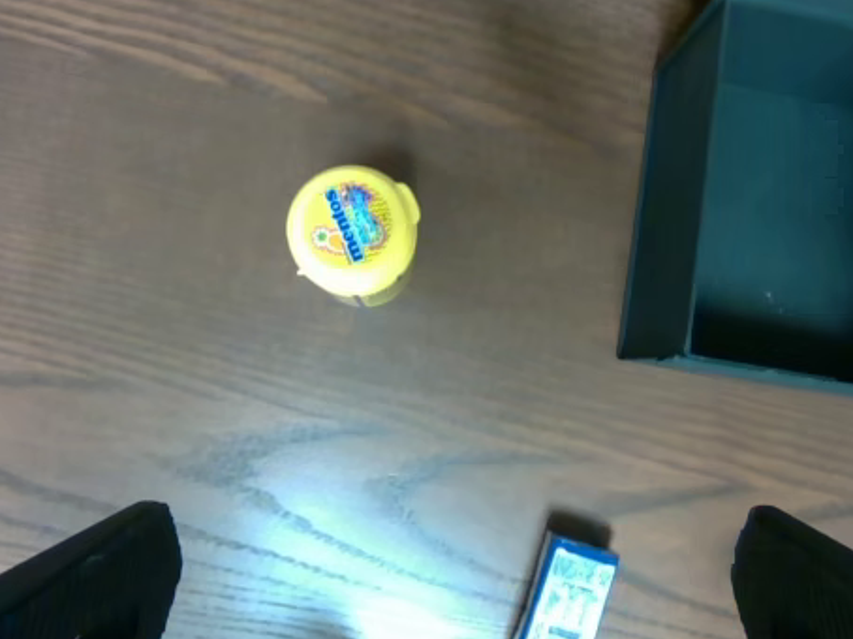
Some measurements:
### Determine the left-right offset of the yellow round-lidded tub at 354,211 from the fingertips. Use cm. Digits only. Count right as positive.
-4.1

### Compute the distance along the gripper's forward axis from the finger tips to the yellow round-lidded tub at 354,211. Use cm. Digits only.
18.3

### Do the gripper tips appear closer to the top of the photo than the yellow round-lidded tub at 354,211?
no

